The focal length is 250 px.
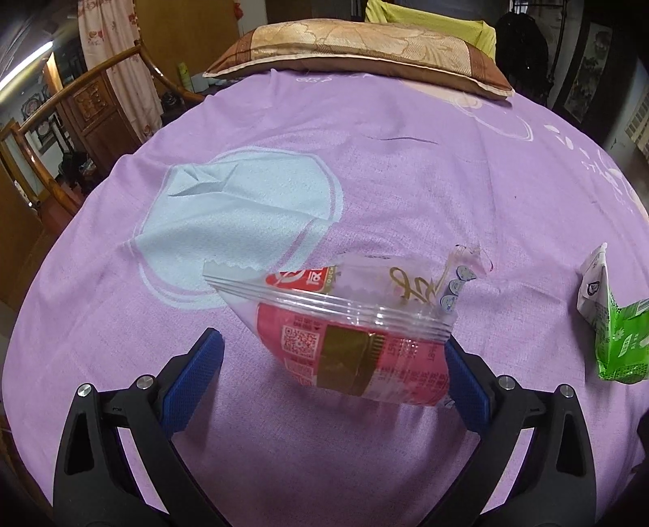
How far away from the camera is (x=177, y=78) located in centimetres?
119.7

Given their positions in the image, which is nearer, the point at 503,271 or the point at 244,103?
the point at 503,271

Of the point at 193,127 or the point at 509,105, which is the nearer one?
the point at 193,127

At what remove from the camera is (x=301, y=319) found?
6.7 centimetres

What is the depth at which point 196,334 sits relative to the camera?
11.2 cm

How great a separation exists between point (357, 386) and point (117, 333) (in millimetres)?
143

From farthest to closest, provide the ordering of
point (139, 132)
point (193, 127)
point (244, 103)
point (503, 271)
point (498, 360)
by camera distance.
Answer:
point (139, 132) > point (244, 103) > point (193, 127) > point (503, 271) > point (498, 360)

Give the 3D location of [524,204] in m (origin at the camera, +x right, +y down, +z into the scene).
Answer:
(0.171, -0.047, 0.161)

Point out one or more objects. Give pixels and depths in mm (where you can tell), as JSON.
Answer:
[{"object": "wooden chair", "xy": [81, 110]}, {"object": "purple bed sheet", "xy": [365, 183], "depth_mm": 170}]

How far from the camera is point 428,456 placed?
0.254 ft

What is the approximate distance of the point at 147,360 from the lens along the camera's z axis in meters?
0.10

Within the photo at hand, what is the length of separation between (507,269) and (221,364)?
171 millimetres

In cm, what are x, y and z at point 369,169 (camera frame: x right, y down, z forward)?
(3.4, -6.8, 17.8)

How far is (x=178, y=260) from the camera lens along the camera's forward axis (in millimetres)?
137

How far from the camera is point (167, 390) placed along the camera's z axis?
0.200ft

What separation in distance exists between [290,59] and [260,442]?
19.03 inches

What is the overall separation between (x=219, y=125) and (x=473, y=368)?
11.80 inches

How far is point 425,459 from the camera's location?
7.7 centimetres
